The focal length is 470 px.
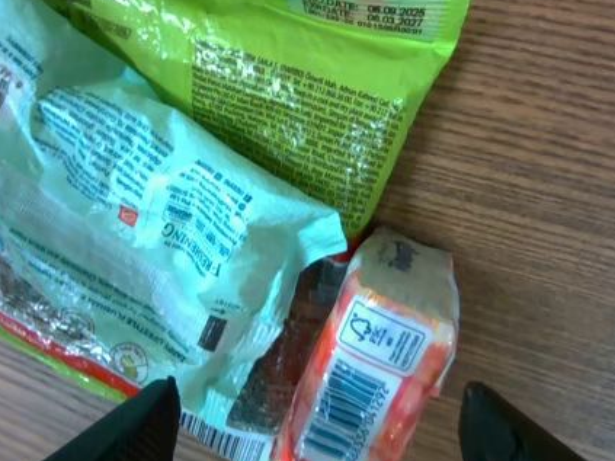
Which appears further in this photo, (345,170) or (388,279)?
(345,170)

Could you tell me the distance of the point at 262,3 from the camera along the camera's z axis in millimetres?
125

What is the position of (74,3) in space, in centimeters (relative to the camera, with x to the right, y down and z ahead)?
(-6.6, -6.5, 13.4)

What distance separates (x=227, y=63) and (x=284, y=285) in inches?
2.41

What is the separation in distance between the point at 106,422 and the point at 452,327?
0.067 m

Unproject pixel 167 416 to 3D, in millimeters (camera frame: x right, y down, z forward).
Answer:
(-26, 35, 90)

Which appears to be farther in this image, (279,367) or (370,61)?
(279,367)

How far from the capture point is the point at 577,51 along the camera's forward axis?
0.123 meters

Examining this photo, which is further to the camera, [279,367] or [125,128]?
[279,367]

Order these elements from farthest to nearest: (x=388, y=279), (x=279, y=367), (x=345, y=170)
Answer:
1. (x=279, y=367)
2. (x=345, y=170)
3. (x=388, y=279)

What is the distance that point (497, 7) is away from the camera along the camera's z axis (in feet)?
0.414

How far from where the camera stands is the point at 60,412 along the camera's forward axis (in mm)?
212

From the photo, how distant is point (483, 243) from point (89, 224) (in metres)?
0.112

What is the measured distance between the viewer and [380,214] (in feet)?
0.487

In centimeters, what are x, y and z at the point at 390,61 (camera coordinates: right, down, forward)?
(2.2, -4.4, 12.3)

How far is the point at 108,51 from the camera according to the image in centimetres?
13.5

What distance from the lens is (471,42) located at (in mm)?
130

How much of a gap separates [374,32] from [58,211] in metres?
0.097

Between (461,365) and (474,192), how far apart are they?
5.7 centimetres

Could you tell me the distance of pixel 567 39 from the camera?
123 mm

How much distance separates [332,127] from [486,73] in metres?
0.047

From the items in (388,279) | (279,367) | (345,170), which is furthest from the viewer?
(279,367)

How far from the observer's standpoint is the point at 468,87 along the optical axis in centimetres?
13.3
